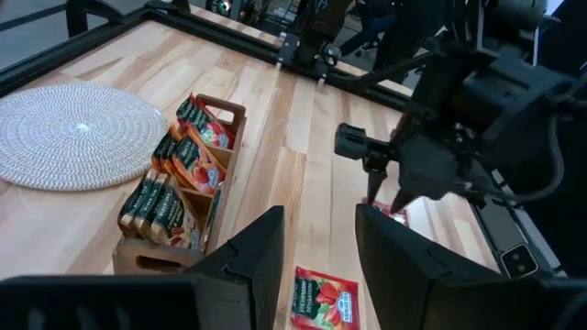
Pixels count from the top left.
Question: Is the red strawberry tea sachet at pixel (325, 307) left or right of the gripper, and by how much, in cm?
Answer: Right: 2.0 cm.

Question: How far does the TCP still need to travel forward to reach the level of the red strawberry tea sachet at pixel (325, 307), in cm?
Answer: 14.3 cm.

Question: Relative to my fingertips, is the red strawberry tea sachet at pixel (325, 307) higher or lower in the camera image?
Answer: Lower.

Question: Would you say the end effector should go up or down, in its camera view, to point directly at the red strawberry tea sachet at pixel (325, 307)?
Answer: Down.

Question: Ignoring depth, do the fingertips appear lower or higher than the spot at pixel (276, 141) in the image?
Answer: Lower.

